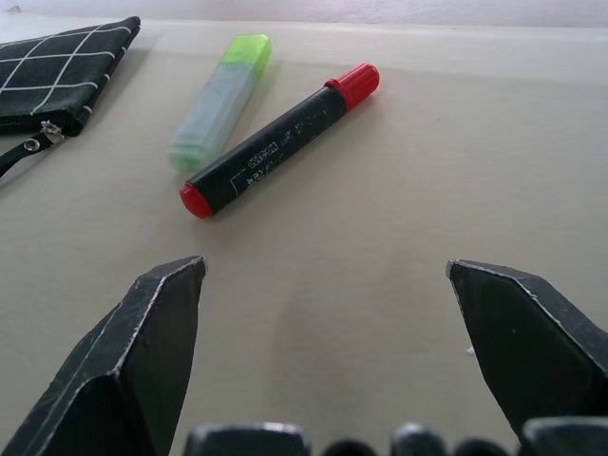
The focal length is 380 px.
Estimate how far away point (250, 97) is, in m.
0.214
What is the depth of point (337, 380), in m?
0.115
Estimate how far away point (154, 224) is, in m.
0.169
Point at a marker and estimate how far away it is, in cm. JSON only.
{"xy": [275, 143], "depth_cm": 17.2}
